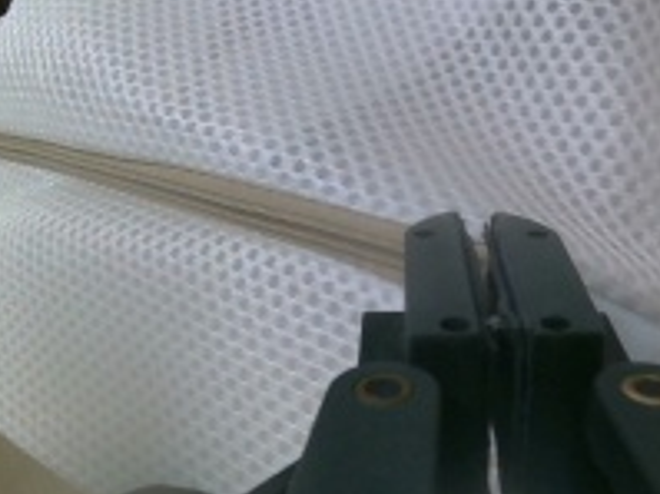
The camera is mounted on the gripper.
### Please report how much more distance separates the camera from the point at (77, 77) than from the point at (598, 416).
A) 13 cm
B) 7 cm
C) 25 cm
A

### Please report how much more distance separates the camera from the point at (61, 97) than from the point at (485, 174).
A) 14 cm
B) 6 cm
B

